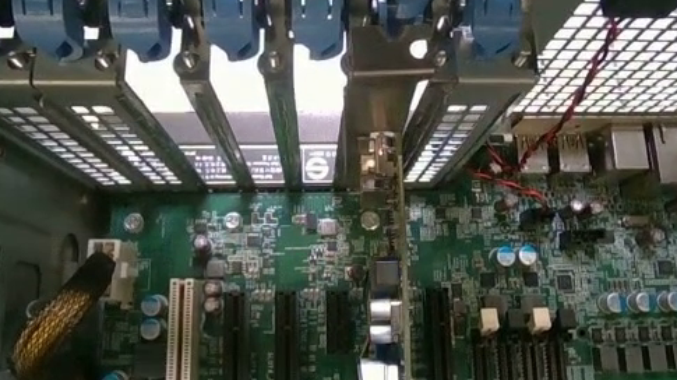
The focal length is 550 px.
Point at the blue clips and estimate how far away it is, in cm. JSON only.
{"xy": [217, 0], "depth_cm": 11.9}
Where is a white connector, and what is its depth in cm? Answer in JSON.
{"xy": [179, 370], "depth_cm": 21.1}
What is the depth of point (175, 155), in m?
0.190
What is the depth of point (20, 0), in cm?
11.6
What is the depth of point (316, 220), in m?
0.236
